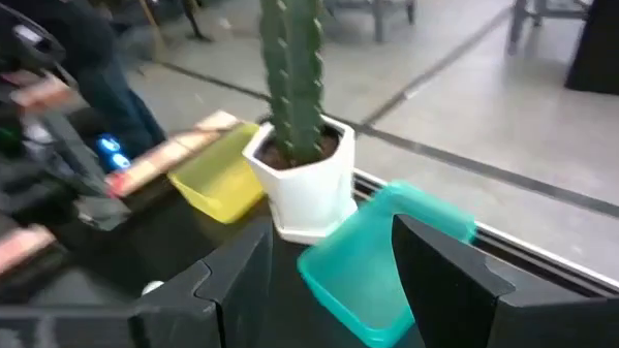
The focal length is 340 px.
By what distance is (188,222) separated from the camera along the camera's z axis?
1.801ft

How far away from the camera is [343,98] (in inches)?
94.54

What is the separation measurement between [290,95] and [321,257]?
0.193 meters

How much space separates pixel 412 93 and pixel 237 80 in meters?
1.500

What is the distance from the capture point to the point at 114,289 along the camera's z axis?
0.471m

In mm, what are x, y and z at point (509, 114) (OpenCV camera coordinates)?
(1152, -345, 1933)

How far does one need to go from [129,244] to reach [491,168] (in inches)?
62.95

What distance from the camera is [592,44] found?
185.5 centimetres

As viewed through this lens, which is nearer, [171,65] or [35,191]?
[35,191]

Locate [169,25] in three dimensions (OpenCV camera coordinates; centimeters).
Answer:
(-177.3, -189.0, 424.0)

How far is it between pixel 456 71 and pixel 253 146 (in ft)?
7.767

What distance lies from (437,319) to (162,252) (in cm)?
50.7

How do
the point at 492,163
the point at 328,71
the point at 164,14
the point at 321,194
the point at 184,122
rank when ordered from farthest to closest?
the point at 164,14, the point at 328,71, the point at 184,122, the point at 492,163, the point at 321,194

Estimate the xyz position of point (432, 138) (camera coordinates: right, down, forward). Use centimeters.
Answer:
(68.8, -19.7, 189.2)

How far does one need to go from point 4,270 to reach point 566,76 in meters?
2.736

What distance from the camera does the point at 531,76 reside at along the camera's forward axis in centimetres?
218.4

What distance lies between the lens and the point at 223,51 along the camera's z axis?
3556 mm

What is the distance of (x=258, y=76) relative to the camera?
9.542 feet

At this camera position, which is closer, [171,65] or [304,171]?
[304,171]

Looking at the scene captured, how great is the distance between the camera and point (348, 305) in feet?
1.303

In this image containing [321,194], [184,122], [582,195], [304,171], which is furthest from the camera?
[184,122]

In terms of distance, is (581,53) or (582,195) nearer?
(582,195)

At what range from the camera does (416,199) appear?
0.431m
